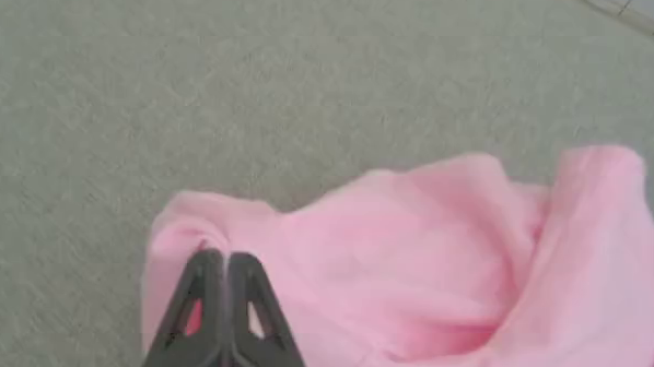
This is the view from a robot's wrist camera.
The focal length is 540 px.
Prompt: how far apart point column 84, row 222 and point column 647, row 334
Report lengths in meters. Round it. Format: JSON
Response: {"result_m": 0.19}

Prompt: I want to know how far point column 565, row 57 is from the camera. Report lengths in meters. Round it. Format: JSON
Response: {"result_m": 0.28}

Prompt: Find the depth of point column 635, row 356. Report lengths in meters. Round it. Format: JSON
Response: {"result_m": 0.19}

